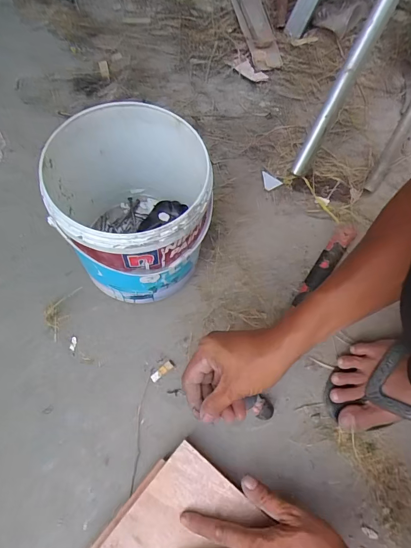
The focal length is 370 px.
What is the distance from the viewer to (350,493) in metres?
0.456

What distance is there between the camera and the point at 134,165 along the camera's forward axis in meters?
0.490

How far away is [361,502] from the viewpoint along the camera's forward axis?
45.1cm

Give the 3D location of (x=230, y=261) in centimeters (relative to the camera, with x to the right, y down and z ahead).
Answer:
(3.7, -1.8, 54.4)

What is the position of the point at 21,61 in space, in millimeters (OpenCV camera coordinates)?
(-307, -356, 615)

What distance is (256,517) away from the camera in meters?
0.415

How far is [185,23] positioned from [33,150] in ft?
1.232

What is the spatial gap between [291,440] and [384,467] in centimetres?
11.8

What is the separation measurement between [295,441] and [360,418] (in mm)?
86

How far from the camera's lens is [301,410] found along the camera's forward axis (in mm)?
490

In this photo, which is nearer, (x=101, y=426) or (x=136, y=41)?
(x=101, y=426)

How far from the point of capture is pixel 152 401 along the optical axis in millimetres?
481

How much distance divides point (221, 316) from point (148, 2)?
61.5 centimetres

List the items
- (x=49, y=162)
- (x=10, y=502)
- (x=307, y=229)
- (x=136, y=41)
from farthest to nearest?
(x=136, y=41) > (x=307, y=229) > (x=10, y=502) > (x=49, y=162)

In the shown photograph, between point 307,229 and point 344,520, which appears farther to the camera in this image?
point 307,229

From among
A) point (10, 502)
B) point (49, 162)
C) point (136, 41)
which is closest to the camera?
point (49, 162)

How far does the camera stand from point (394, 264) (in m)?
0.343

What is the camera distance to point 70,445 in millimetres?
462

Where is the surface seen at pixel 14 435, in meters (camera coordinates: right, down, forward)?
(-0.235, 0.199, 0.453)

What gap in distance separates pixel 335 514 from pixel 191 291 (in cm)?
33.4

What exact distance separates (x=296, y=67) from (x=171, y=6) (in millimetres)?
260

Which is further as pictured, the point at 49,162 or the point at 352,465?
the point at 352,465

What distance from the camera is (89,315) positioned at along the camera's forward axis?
1.645 ft
